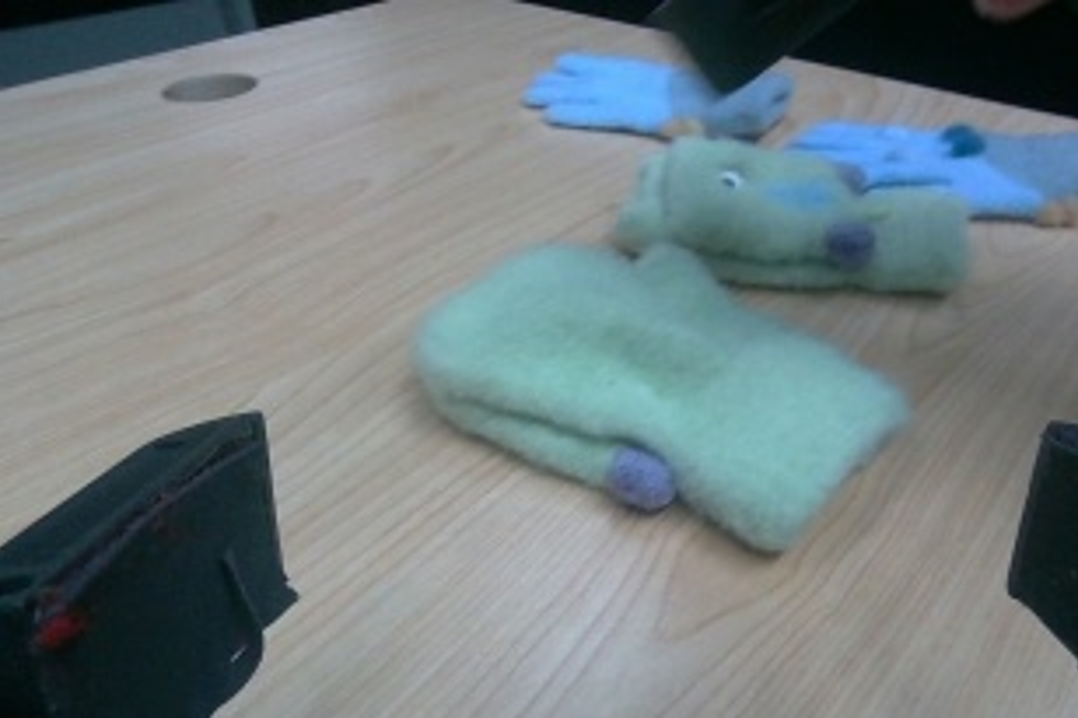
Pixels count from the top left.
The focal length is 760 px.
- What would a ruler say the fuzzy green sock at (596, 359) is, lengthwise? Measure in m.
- approx. 0.105 meters
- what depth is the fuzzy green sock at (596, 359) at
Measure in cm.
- approx. 18.3 centimeters
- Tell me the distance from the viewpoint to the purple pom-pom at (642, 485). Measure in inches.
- approx. 6.6 inches
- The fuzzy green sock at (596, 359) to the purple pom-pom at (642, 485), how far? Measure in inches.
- approx. 1.3 inches
